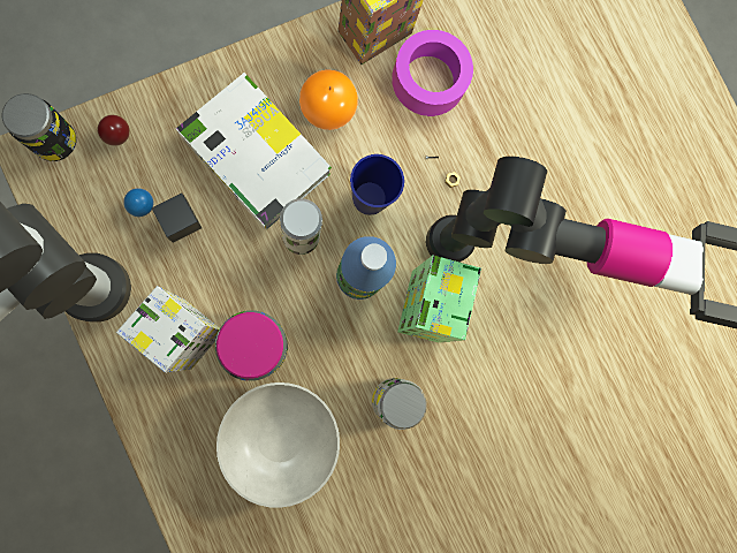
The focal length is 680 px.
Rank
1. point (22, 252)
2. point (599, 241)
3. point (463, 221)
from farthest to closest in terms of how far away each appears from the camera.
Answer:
point (463, 221)
point (599, 241)
point (22, 252)

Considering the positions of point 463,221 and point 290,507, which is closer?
point 463,221

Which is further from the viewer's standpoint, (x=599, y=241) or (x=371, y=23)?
(x=371, y=23)

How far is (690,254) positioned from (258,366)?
51.0cm

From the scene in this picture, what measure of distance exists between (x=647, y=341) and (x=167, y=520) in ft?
2.41

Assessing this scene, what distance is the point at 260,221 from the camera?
0.95 m

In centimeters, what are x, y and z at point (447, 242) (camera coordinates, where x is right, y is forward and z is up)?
(10.9, 94.0, 4.7)

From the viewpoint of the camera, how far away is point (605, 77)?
1066 mm

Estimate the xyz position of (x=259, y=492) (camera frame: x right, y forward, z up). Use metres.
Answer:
(-0.144, 0.907, -0.287)

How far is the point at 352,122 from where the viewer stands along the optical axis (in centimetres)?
101.7

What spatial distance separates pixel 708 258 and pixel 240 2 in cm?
138.6

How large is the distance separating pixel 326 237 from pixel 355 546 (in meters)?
0.43

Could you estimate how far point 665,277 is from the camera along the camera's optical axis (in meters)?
0.72

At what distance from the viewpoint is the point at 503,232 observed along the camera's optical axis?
102.0 cm

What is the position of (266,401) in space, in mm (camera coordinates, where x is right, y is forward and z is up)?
(-140, 942, -172)

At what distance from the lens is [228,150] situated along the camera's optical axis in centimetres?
95.8

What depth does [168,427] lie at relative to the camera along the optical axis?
0.94 meters

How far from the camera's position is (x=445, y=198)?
3.338ft

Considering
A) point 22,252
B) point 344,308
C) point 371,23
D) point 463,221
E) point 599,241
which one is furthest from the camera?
point 344,308

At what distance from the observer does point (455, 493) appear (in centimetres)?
96.9

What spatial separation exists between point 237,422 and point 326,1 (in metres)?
1.35

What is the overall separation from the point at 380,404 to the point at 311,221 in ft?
0.83
